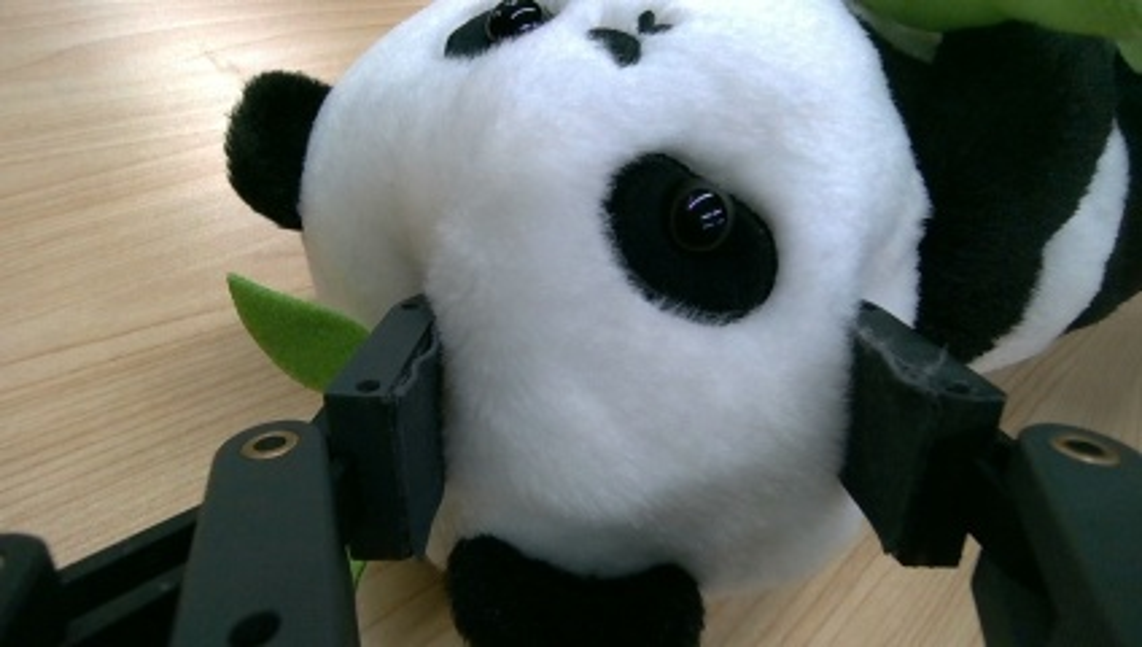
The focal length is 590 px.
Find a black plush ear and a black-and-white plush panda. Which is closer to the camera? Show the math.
Black plush ear: pixel (284, 95), depth ≈ 10.2 cm
Black-and-white plush panda: pixel (647, 176), depth ≈ 6.9 cm
Compare the depths: 6.9 < 10.2
Closer: black-and-white plush panda
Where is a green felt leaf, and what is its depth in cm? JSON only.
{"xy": [308, 335], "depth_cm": 11.0}
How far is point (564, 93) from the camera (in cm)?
6.8
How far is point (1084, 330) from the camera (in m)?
0.247
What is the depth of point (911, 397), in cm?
6.3
